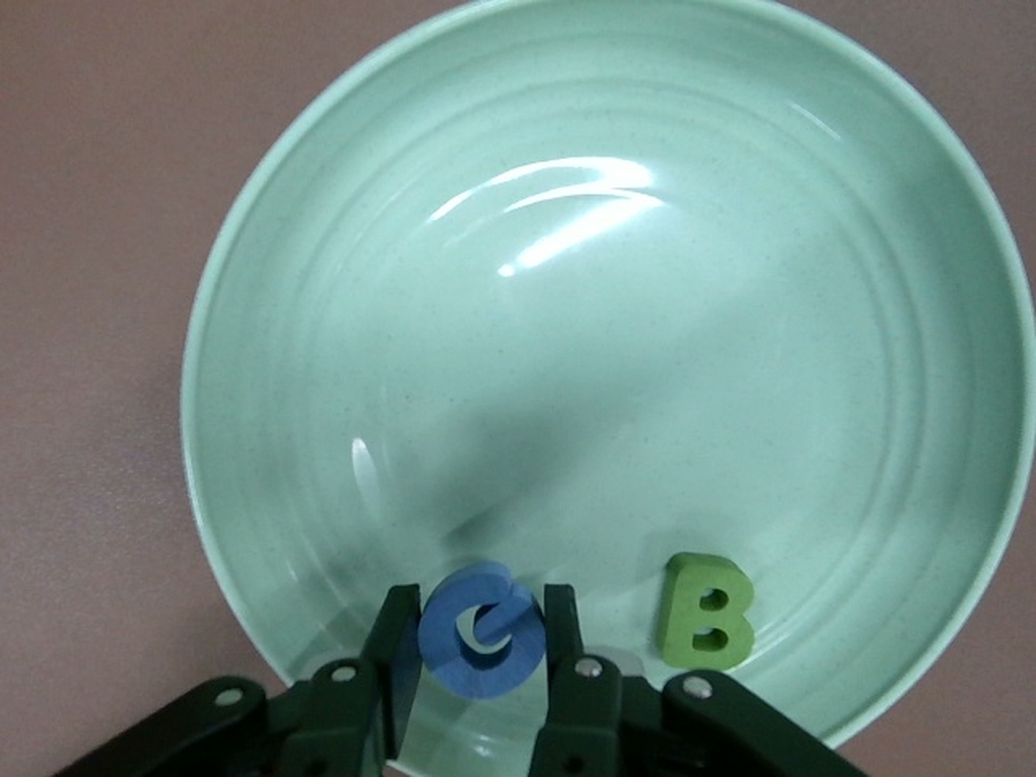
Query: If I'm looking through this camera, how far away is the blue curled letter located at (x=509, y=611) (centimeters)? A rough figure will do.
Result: 15 centimeters
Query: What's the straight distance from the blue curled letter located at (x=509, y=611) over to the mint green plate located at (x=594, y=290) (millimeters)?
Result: 82 millimeters
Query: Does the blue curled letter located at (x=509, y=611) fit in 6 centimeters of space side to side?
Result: yes
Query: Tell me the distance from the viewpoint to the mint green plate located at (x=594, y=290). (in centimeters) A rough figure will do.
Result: 16 centimeters
